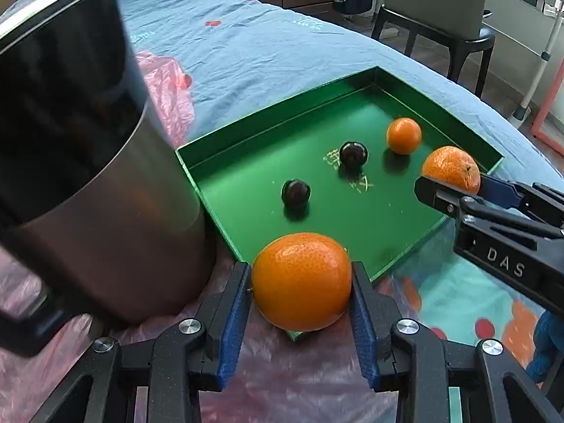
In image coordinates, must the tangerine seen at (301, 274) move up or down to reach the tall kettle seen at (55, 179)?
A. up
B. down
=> A
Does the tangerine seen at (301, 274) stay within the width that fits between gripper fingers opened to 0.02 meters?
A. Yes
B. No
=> B
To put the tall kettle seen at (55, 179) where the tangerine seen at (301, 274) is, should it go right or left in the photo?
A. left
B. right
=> B
